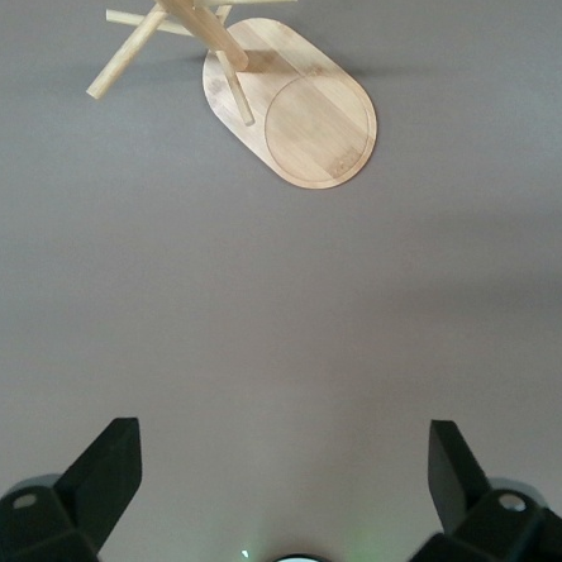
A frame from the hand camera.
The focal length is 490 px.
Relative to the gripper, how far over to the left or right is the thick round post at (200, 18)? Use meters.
With respect to the gripper tips, the lateral displacement of the thick round post at (200, 18) is 0.078 meters left.
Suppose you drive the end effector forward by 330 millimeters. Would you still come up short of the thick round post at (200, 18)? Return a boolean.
false
